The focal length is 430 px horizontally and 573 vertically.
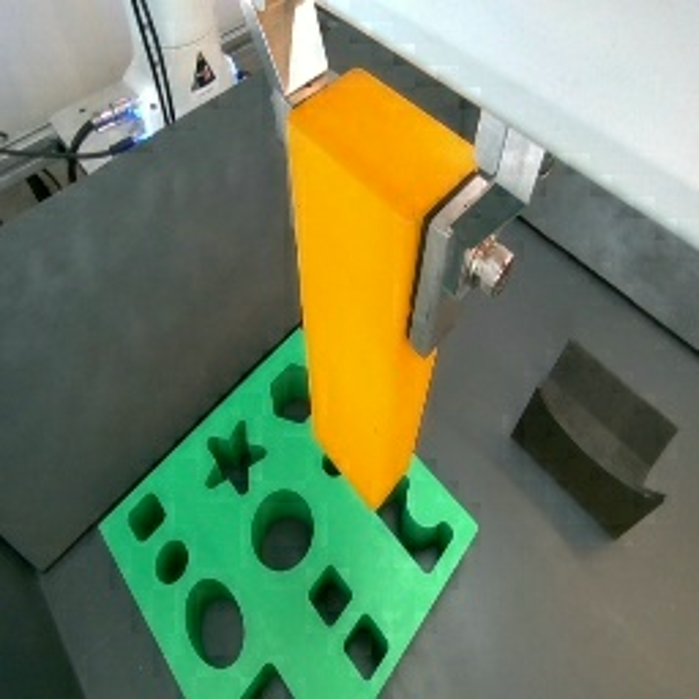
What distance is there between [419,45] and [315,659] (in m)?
0.328

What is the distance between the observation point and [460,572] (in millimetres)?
400

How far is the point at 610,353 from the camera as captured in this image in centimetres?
51.9

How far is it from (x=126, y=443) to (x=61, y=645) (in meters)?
0.138

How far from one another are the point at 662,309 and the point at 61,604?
2.314ft

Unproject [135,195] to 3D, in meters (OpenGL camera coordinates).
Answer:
(-0.198, 0.114, -0.409)

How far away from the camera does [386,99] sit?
136 millimetres

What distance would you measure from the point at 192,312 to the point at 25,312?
0.474ft

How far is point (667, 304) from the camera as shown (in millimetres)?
527

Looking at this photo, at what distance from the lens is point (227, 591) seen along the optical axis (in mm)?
355

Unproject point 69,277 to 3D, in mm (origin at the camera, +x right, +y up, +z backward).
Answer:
(-248, 52, -387)

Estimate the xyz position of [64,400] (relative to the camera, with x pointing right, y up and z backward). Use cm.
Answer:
(-25.6, -3.3, -39.2)

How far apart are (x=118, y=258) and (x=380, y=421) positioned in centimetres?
33.4

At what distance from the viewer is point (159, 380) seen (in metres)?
0.440

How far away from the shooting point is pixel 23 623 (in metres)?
0.349

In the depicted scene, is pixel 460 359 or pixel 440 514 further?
pixel 460 359

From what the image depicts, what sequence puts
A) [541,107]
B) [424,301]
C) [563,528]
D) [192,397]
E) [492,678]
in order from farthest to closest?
[192,397]
[563,528]
[492,678]
[424,301]
[541,107]

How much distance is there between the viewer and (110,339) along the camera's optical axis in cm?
41.1

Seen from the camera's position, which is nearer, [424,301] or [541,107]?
[541,107]

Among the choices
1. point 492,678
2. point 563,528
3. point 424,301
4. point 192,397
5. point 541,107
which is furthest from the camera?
point 192,397

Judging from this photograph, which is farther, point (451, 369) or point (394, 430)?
point (451, 369)

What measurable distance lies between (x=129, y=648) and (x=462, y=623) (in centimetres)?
29.2

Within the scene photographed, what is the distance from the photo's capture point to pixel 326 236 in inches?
5.77
